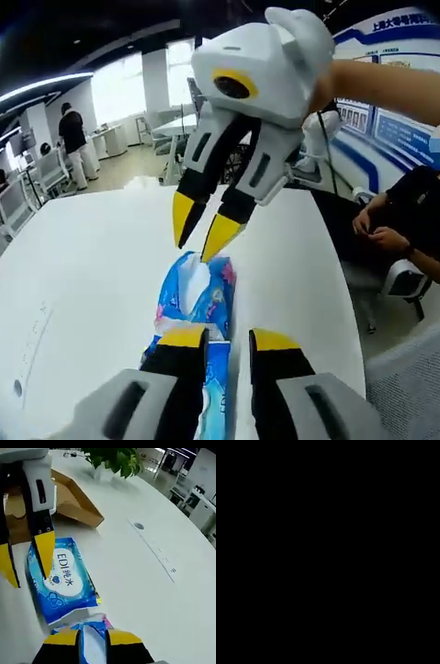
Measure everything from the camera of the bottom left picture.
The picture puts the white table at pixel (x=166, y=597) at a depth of 14.0 inches.
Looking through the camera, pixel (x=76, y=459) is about 42.0 inches away.
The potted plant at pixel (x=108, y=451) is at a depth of 23.6 inches.
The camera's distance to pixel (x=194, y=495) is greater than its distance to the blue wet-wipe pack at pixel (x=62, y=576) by 94.0 inches.
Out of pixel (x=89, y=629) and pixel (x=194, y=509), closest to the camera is pixel (x=89, y=629).
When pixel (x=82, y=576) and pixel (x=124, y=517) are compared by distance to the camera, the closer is pixel (x=82, y=576).
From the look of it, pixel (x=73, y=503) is 17.5 inches from the camera.
